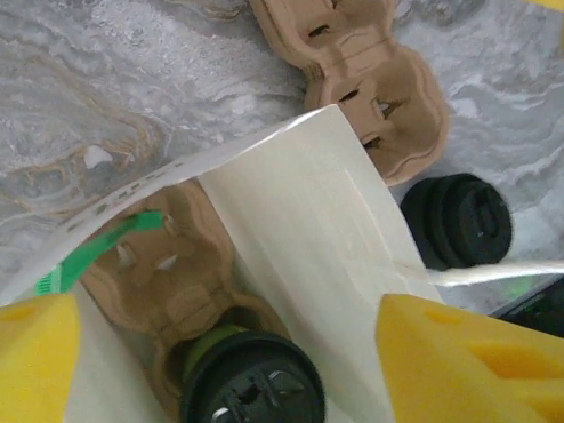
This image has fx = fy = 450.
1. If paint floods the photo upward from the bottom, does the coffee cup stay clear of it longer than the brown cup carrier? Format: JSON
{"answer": "no"}
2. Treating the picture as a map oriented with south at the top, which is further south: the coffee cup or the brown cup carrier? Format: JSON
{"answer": "the brown cup carrier"}
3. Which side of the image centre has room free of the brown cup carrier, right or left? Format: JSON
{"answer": "right"}
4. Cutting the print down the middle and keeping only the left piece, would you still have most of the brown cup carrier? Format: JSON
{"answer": "yes"}
